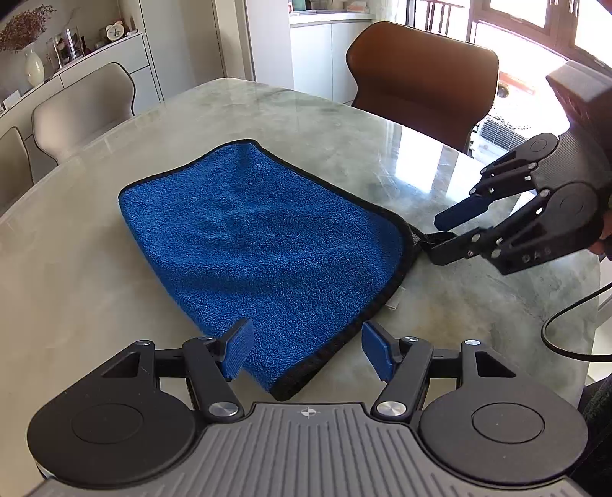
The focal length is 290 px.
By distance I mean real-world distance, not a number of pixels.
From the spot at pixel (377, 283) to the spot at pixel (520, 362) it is 13.5 centimeters.
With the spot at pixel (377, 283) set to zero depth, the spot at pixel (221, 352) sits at -11.4 centimeters.
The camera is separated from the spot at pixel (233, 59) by 115.7 centimeters.
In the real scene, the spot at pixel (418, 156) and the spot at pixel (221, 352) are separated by 33.7 centimeters, point to point.
